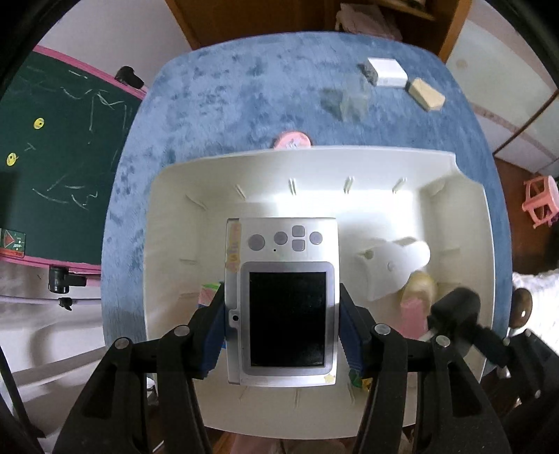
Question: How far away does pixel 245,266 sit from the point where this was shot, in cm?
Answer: Roughly 9.9 cm

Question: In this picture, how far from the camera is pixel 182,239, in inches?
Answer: Roughly 8.4 in

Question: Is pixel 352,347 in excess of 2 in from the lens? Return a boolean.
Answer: True

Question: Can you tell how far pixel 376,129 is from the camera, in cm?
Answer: Roughly 24.2 cm

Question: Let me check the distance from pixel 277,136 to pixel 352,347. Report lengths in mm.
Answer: Roughly 252 mm

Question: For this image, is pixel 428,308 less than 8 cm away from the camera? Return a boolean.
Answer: False

